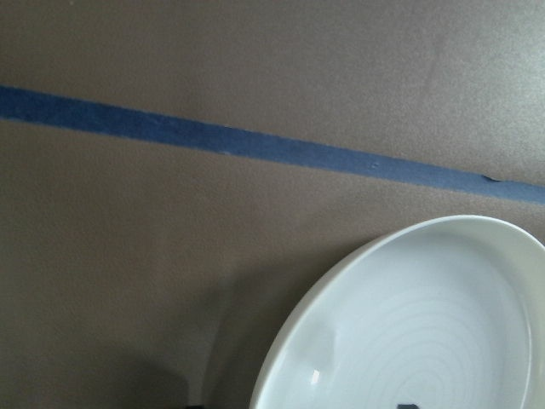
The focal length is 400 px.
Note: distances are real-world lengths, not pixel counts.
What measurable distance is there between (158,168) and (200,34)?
0.179 feet

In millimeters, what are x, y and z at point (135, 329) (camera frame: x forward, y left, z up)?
(159, 54, -46)

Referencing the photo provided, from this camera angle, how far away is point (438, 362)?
0.209m

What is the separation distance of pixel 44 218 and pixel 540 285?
0.240 metres

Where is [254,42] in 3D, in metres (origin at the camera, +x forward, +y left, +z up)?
(0.164, 0.007, 0.069)

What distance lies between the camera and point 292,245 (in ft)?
0.586

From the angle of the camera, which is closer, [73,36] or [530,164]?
[73,36]

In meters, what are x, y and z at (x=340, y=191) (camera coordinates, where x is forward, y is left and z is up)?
(0.185, -0.031, 0.009)

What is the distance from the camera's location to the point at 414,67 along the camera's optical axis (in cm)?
19.3

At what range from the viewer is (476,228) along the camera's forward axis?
0.193 metres

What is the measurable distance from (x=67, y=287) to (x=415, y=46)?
18.5 centimetres

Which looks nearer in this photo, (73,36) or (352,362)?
(73,36)

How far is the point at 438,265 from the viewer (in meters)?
0.197

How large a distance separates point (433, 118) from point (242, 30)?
0.341 feet

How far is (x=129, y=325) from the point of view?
0.517 ft

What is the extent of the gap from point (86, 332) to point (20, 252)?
0.038 metres

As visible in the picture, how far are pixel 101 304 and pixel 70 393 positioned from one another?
0.118 feet

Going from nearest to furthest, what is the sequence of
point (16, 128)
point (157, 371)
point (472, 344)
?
point (16, 128), point (157, 371), point (472, 344)

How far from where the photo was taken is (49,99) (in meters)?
0.141

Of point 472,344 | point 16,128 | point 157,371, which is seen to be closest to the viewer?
point 16,128

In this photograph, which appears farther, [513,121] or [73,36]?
[513,121]

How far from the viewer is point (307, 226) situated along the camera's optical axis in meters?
0.180

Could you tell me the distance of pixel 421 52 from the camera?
19.4 centimetres
